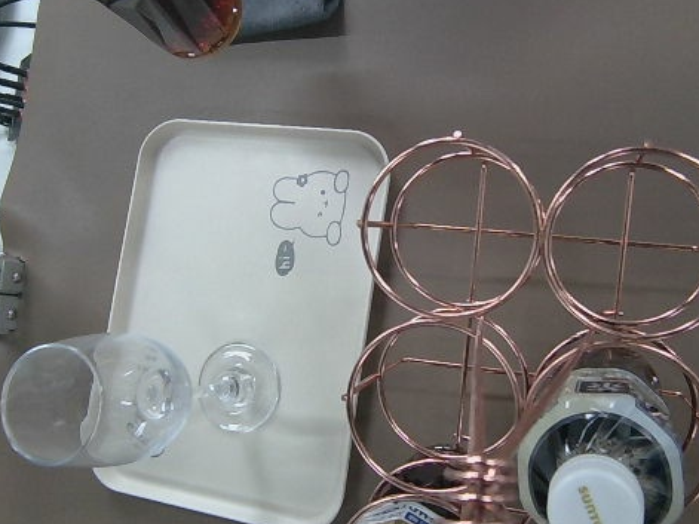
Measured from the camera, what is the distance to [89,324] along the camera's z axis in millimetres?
601

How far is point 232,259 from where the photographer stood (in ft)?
1.849

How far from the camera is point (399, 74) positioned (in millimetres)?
536

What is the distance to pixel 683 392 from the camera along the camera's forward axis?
1.439ft

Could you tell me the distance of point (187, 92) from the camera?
23.61 inches

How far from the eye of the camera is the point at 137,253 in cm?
59.2

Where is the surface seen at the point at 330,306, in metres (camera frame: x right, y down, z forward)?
(-0.015, 0.034, 0.530)

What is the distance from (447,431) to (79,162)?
39.6cm

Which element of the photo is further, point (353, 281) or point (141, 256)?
point (141, 256)

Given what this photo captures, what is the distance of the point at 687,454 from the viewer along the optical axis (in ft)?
1.423

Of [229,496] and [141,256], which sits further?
[141,256]

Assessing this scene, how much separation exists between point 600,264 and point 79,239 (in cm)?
43.4

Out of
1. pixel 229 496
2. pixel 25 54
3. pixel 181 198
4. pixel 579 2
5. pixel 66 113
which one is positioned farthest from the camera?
pixel 25 54

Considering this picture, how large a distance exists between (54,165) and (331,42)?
0.275 meters

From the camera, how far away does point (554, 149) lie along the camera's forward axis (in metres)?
0.488

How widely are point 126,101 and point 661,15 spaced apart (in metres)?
0.439

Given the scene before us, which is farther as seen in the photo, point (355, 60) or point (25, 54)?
point (25, 54)

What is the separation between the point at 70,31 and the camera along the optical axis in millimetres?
650

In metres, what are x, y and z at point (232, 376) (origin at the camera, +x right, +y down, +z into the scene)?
(-0.091, 0.089, 0.544)

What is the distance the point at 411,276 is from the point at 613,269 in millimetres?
142

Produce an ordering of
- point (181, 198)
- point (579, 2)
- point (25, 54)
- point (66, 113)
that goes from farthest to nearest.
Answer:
point (25, 54) → point (66, 113) → point (181, 198) → point (579, 2)

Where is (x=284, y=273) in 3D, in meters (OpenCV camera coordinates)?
(-0.051, 0.009, 0.546)

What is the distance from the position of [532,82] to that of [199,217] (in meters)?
0.284
